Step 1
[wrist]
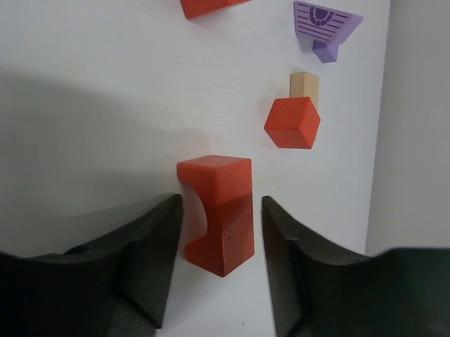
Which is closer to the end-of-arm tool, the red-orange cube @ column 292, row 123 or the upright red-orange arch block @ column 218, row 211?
The upright red-orange arch block.
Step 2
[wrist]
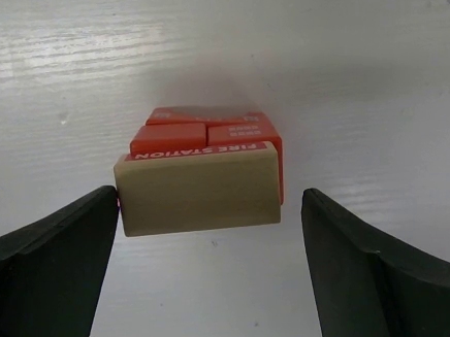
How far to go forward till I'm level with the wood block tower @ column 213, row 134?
About 29 millimetres.
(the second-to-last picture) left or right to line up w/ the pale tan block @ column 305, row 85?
Right.
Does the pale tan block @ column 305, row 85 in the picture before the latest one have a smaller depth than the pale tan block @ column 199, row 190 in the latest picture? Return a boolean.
False
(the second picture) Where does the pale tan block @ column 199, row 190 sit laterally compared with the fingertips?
Left by 3 millimetres.
